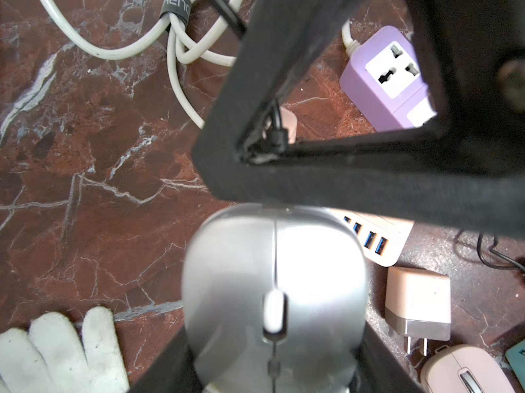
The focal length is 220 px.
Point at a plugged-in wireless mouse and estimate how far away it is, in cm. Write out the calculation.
Location: (274, 283)
Edge pixels: (182, 298), (366, 298)
Span in the image = 366 − 182 = 184 px
Real span ≈ 5.2 cm
Depth = focal length × real span ÷ span in the image = 220 × 5.2 ÷ 184 = 6.2 cm
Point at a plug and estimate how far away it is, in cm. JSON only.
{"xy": [418, 288], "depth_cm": 16.9}
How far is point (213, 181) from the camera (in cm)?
6.1
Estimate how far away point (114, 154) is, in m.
0.206
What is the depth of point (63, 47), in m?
0.214
